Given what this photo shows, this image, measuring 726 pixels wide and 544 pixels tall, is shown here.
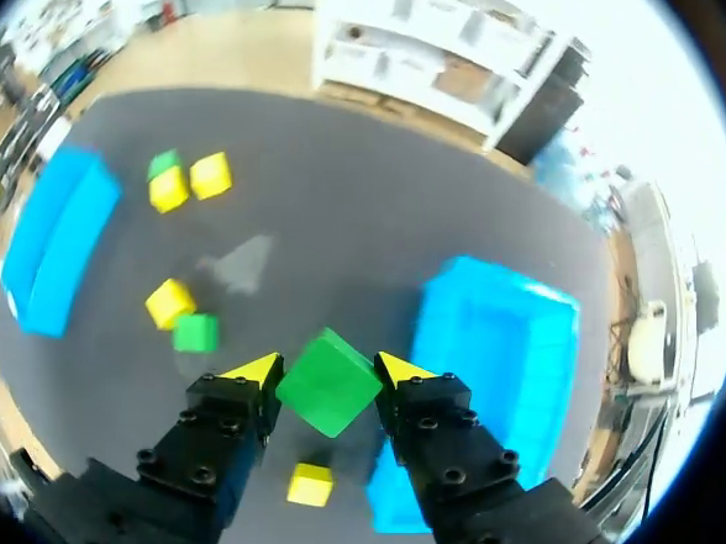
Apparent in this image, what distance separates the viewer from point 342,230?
0.257 metres

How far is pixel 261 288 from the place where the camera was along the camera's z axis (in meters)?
0.228

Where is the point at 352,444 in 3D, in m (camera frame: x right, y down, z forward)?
(-0.006, 0.158, 0.200)

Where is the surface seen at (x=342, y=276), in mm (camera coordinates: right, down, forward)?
(-19, 5, 244)

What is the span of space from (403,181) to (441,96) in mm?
1354

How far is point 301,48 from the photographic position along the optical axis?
1422 mm

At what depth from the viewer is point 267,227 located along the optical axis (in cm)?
24.5

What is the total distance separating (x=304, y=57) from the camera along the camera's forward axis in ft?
4.546

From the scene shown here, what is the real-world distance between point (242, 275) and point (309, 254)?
0.067 metres

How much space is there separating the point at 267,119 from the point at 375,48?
3.739 feet

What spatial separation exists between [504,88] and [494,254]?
62.78 inches

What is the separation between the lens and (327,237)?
0.252 meters

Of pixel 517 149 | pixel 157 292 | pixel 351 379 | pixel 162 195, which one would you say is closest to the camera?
pixel 351 379

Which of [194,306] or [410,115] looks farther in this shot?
[410,115]

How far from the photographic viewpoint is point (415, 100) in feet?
3.906

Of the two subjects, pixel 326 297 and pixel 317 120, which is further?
pixel 317 120

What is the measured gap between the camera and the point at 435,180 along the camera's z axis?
11.62 inches

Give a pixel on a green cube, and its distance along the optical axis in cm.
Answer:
(327,385), 9.4 cm
